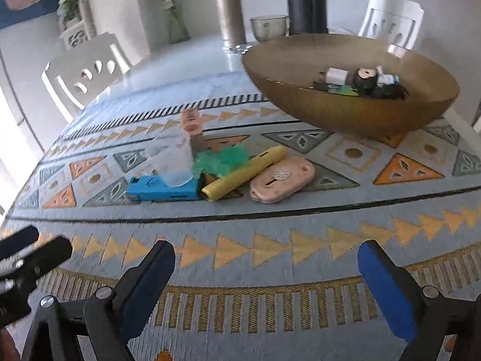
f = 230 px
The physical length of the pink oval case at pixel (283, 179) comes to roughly 5.9 centimetres.
